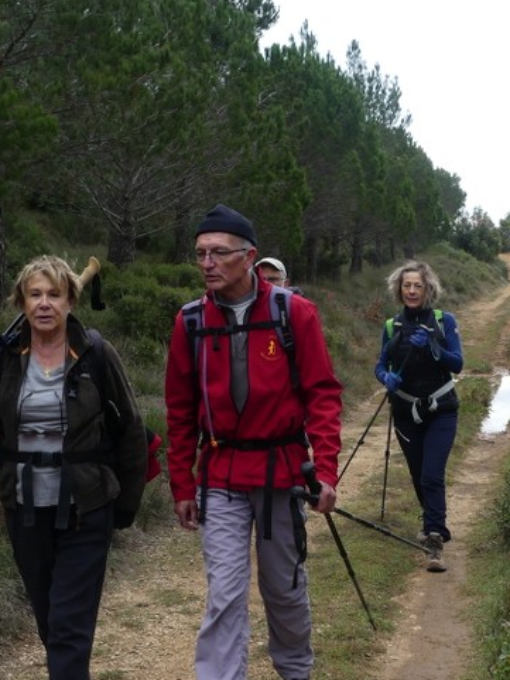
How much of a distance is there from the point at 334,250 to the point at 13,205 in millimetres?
21707

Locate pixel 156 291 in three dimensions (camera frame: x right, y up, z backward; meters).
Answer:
(-1.45, 0.70, -14.72)

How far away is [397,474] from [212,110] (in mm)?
10964

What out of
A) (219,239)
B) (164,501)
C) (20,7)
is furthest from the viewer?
(20,7)

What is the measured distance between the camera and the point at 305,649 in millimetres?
4421

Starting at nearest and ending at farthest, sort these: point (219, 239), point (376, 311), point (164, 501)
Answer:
1. point (219, 239)
2. point (164, 501)
3. point (376, 311)

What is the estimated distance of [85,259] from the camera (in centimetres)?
2155

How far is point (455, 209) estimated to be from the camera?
76.5 meters

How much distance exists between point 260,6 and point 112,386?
2200cm

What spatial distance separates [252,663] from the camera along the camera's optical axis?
5.12 metres

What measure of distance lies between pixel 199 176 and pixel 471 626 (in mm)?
14110

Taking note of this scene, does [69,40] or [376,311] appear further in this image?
[376,311]

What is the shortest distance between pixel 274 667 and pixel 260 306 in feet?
5.52

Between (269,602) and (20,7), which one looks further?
(20,7)

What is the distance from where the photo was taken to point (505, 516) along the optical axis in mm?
7138

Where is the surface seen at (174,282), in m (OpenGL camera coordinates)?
(-1.38, 1.00, -17.26)

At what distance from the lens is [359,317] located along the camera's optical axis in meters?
26.7

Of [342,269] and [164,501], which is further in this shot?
[342,269]

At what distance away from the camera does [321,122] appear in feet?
93.6

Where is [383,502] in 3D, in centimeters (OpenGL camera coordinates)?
(100, -126, -792)

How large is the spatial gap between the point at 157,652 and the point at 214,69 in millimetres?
14859

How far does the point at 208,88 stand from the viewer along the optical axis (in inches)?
711

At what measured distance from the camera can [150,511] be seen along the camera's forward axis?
786cm
